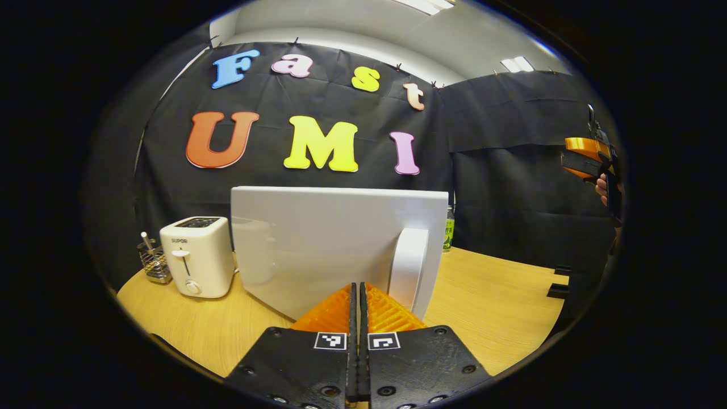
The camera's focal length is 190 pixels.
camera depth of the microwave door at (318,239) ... 0.17 metres
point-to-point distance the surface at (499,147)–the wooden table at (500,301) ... 0.97 metres
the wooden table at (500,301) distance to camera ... 0.26 metres
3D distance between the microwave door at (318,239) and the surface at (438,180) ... 1.04 metres
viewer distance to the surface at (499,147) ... 0.79 metres
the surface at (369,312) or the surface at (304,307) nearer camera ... The surface at (369,312)
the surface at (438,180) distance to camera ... 1.04 metres
